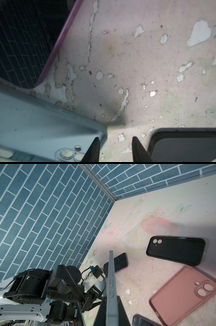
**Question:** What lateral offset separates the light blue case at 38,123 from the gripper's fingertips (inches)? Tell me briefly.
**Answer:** Maybe 3.1 inches to the left.

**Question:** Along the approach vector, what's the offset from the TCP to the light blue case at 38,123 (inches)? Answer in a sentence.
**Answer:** That'd be 0.4 inches.

